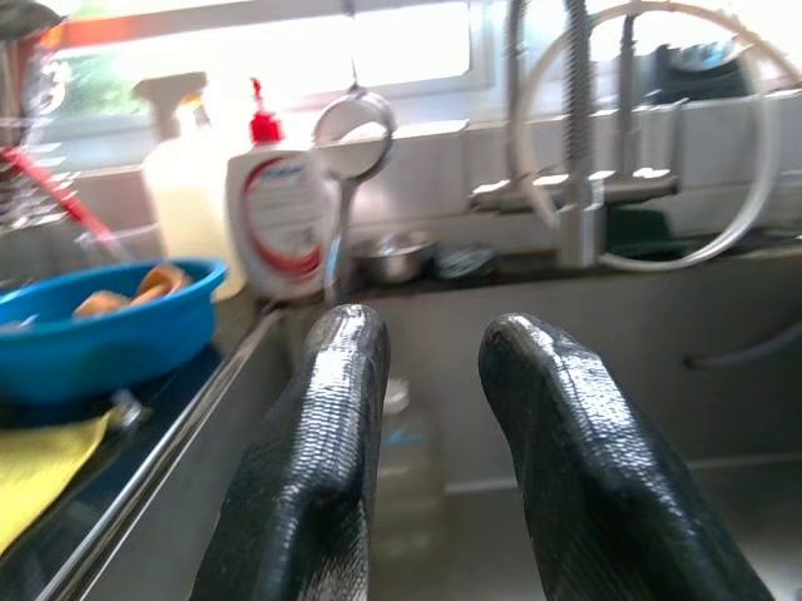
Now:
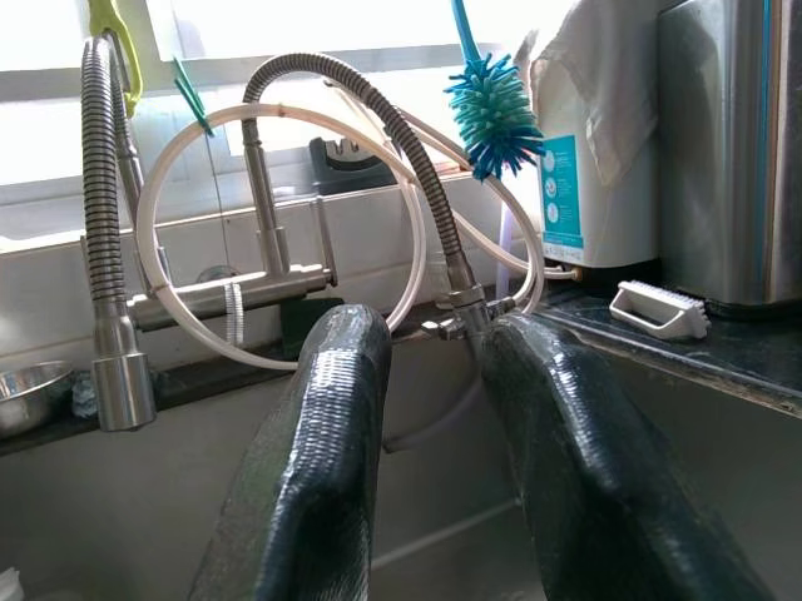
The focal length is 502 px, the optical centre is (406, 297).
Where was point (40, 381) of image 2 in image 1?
[409, 246]
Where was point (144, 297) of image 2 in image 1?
[508, 183]
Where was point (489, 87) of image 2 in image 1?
out of view
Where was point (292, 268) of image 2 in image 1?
[636, 173]
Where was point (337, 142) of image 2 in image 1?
[683, 50]
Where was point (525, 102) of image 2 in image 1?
out of view
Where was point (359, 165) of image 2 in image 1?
[703, 75]
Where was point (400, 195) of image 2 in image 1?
[748, 110]
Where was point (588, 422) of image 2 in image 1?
on the gripper
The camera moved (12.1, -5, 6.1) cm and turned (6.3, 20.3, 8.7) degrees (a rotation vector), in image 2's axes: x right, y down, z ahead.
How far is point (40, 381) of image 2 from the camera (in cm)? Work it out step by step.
Same point in image 1: (409, 246)
Lens distortion: small
Corrected for the turn = (409, 246) rotated by (-6.3, -20.3, -8.7) degrees = (221, 315)
Disparity in x = 221 - 40 = 181 px
Pixels from centre = 221 - 406 = -185 px
Depth = (focal length * move right - pixels from centre * move ahead) / disparity = (502 * 12.1 - (-185) * 6.1) / 181 = (6074.2 - (-1128.5)) / 181 = 7202.7 / 181 = 39.8 cm
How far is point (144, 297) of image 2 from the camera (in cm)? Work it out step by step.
Same point in image 1: (508, 183)
Lens distortion: small
Corrected for the turn = (508, 183) rotated by (-6.3, -20.3, -8.7) degrees = (315, 240)
Disparity in x = 315 - 144 = 171 px
Pixels from centre = 315 - 406 = -91 px
Depth = (focal length * move right - pixels from centre * move ahead) / disparity = (502 * 12.1 - (-91) * 6.1) / 171 = (6074.2 - (-555.1)) / 171 = 6629.3 / 171 = 38.8 cm
